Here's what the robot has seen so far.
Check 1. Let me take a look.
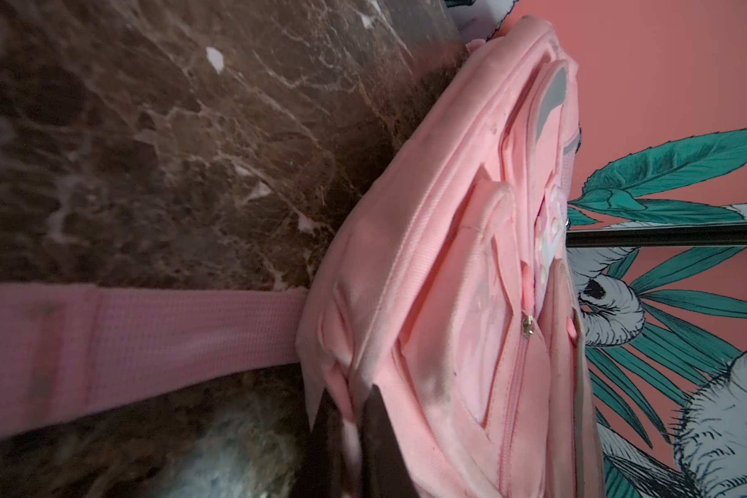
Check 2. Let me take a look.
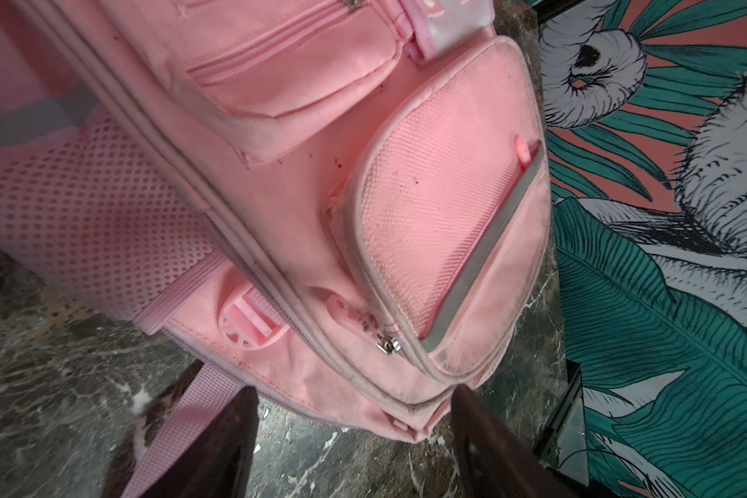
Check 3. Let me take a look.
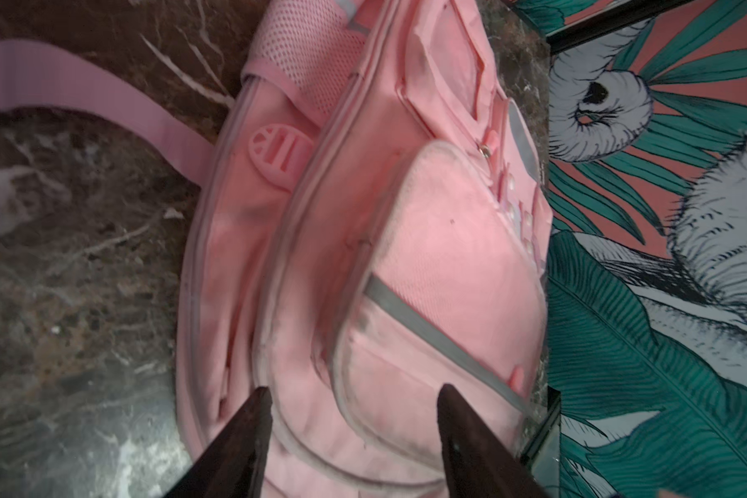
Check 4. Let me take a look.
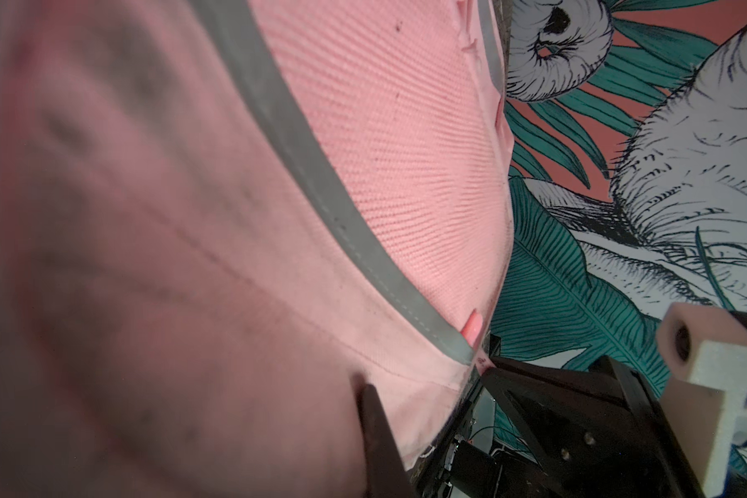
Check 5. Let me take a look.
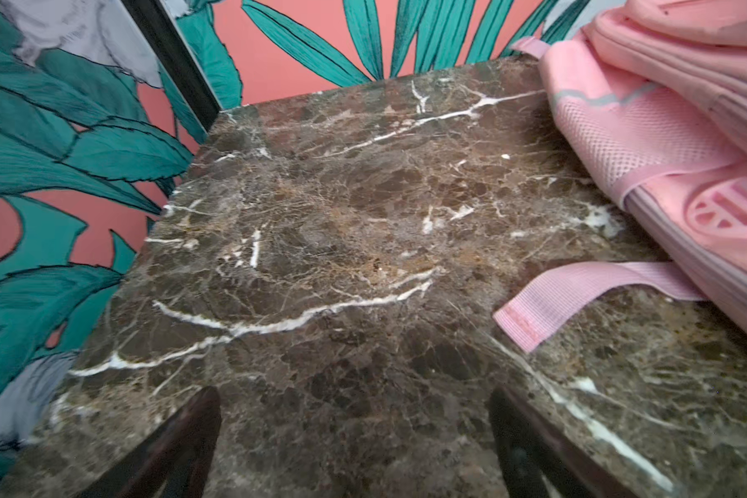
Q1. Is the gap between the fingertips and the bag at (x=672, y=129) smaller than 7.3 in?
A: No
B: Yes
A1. A: No

